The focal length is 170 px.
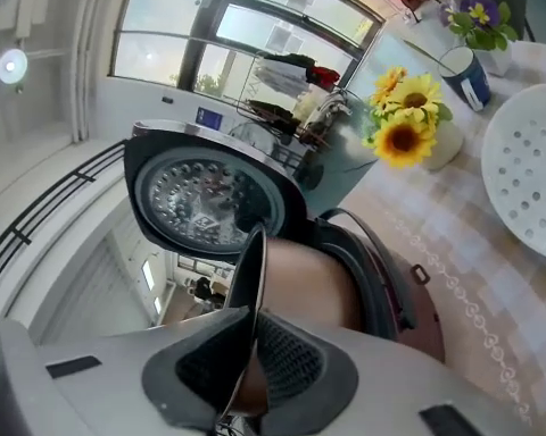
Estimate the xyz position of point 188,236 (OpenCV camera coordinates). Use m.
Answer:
(-0.159, 0.034, 0.298)

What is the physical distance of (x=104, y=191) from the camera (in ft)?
4.950

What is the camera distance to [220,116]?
2.581m

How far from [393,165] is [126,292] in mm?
4284

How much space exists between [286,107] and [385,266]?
307.5 cm

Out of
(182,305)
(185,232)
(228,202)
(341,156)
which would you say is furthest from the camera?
(182,305)

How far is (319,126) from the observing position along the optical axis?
2.464 metres

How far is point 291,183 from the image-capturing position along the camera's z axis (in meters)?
0.201

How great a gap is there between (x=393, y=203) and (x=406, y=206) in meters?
0.035

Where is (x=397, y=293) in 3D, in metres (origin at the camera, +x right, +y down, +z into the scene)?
(0.107, 0.062, 0.123)

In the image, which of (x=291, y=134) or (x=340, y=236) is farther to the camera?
(x=291, y=134)

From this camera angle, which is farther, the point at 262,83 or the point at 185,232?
the point at 262,83

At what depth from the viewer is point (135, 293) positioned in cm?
306.1

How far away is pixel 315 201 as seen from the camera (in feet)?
7.611

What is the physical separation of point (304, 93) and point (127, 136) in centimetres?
340.9

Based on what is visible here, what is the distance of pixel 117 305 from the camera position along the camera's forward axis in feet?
7.506

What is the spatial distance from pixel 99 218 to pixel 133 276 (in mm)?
1787

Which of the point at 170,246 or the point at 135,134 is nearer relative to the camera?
the point at 135,134

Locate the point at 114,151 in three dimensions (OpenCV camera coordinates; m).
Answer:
(-2.926, -1.306, 2.354)

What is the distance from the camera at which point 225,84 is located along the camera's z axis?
243.4 centimetres

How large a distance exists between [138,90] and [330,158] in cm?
349.4

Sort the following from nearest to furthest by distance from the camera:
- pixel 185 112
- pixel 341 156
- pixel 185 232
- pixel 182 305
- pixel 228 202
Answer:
pixel 228 202 < pixel 185 232 < pixel 341 156 < pixel 185 112 < pixel 182 305

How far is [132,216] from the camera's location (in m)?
2.335
